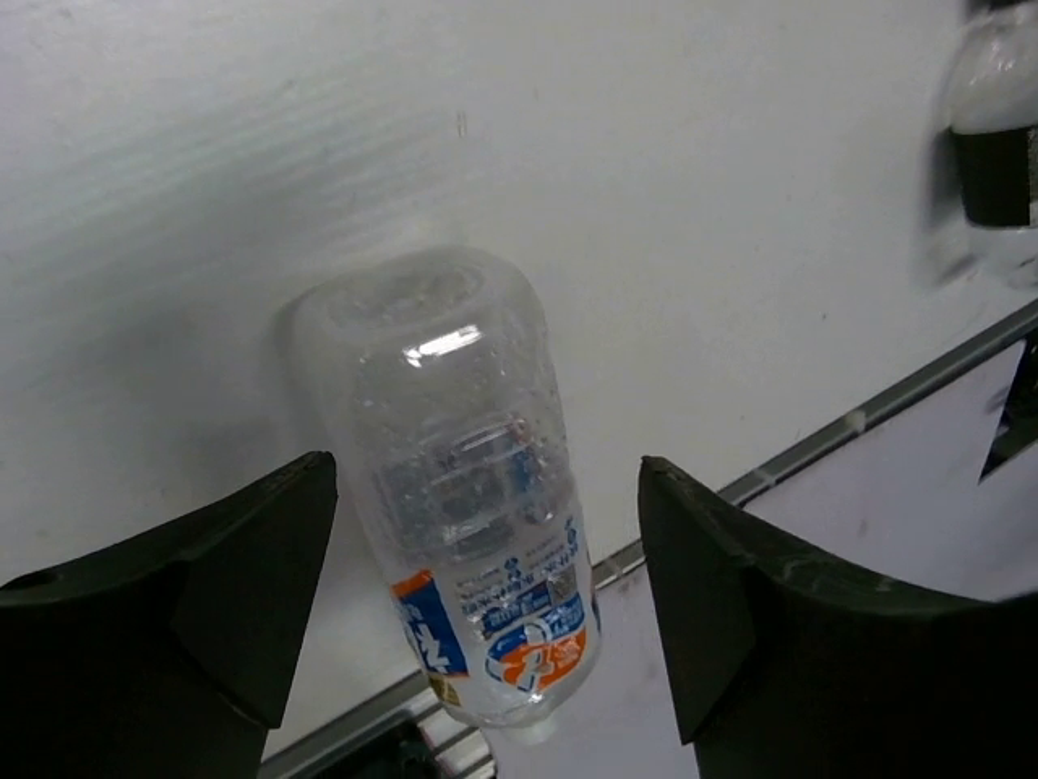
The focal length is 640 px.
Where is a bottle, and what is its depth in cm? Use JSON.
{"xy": [438, 393], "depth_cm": 15.0}
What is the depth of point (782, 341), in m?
0.290
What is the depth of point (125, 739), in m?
0.072
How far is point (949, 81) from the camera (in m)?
0.267
